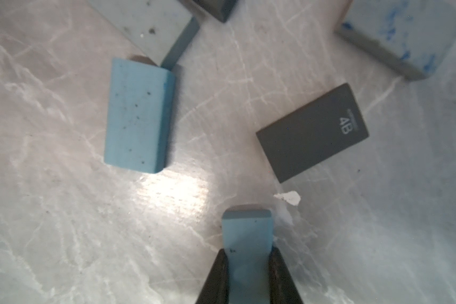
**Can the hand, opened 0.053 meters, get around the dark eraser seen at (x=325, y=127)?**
Yes

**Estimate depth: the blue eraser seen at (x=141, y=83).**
0.077 meters

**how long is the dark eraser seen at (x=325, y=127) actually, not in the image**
0.044 meters

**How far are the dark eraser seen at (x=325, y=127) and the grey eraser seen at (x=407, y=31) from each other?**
0.047 meters

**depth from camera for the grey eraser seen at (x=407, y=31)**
0.072 meters

